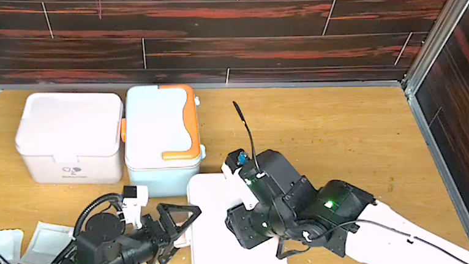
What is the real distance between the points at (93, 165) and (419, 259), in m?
0.661
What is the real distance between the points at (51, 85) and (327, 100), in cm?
75.8
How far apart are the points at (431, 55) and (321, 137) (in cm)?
36.4
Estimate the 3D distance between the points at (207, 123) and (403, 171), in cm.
48.0
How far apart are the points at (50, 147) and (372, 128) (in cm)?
78.7
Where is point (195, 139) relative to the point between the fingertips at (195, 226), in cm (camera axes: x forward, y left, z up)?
9.2, -0.5, 16.0
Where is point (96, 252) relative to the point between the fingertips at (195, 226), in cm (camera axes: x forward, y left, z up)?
-17.0, 15.2, -0.1
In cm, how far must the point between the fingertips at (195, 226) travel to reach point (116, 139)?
24.9
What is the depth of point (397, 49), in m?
1.178
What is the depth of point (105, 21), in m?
1.078
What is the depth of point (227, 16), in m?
1.071
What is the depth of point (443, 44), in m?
1.118
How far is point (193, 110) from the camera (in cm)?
97.8
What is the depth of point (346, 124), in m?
1.142
